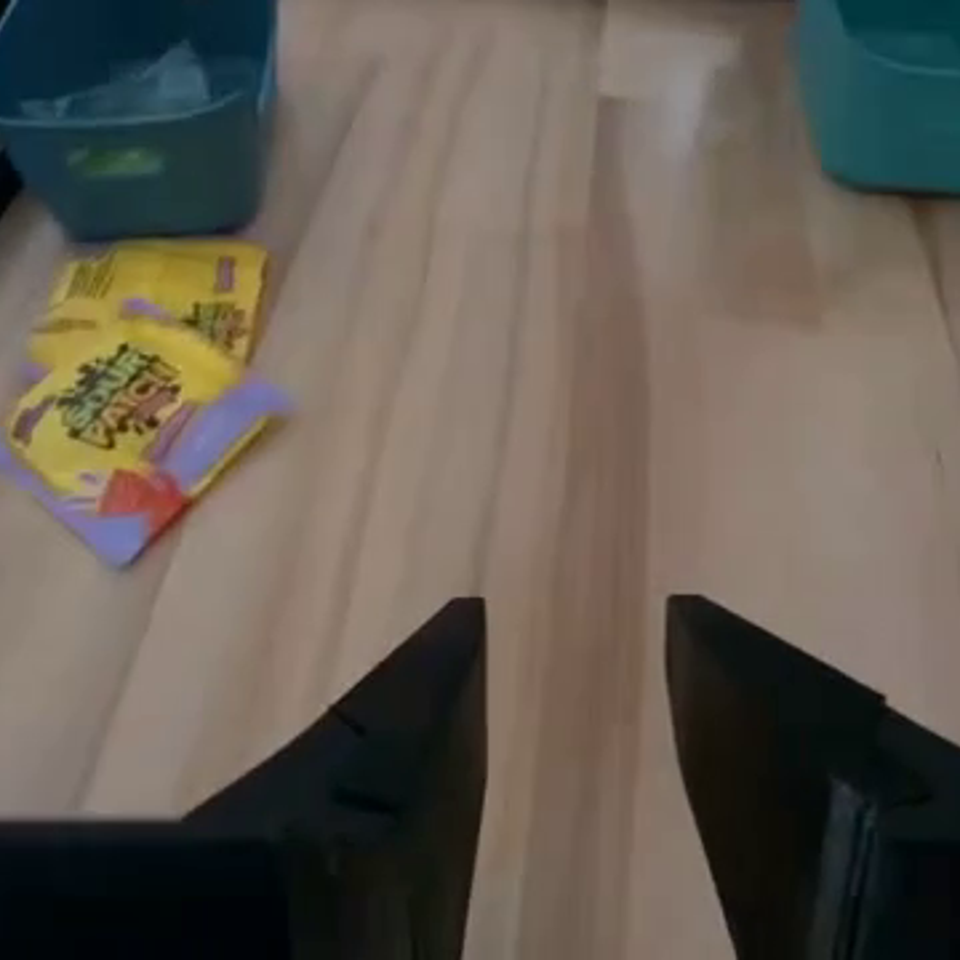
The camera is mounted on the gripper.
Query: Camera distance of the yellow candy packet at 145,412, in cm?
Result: It's 28.4 centimetres away.
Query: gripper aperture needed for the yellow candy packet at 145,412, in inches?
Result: Close to 3.0 inches.
